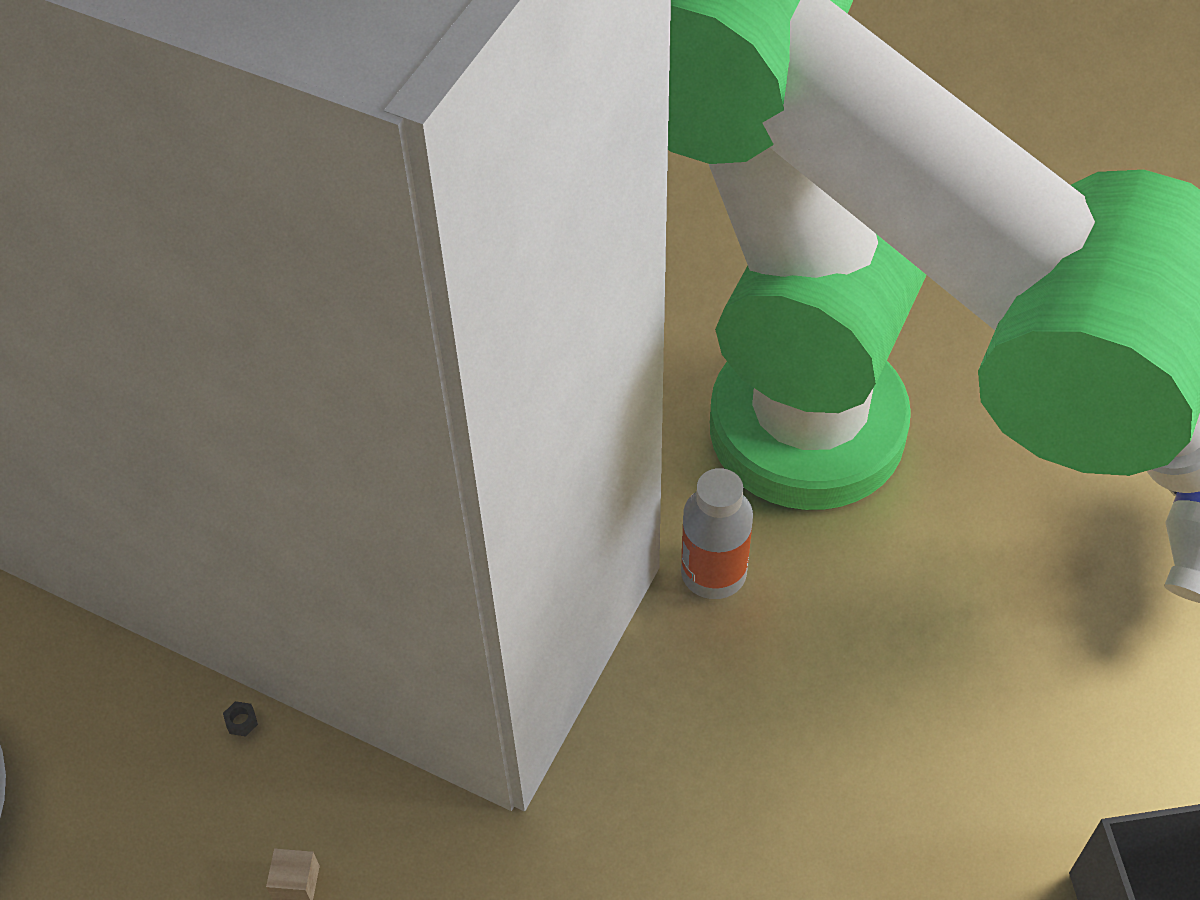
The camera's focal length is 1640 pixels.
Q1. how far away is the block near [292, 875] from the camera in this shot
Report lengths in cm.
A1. 100.2cm

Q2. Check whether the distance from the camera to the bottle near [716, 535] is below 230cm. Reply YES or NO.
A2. YES

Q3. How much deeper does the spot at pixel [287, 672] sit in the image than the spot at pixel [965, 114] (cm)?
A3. 17.0cm

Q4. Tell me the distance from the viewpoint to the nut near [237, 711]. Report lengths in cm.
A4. 108.7cm

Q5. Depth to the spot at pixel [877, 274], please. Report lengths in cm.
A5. 103.3cm

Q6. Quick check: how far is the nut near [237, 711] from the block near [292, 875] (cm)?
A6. 13.2cm

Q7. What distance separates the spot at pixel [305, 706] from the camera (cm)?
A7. 107.9cm

